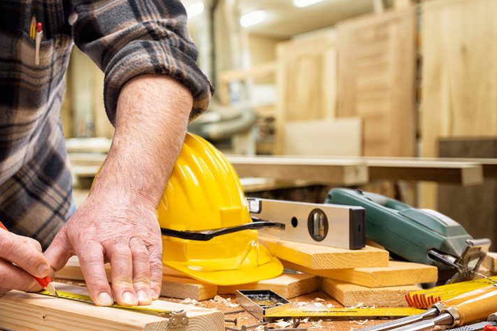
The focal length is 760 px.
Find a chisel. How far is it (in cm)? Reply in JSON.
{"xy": [454, 315], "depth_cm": 79.3}
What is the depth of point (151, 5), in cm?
107.5
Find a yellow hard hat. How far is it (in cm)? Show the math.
Pixel: (211, 210)
Edge pixels: (186, 134), (237, 283)
Apparent size = sqrt((237 - 186)**2 + (283 - 134)**2) = 157 px
Actual size ~ 20.3 cm
Depth = focal length * actual size / apparent size = 760 * 20.3 / 157 = 98.3 cm
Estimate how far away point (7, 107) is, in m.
1.19
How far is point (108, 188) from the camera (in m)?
0.91
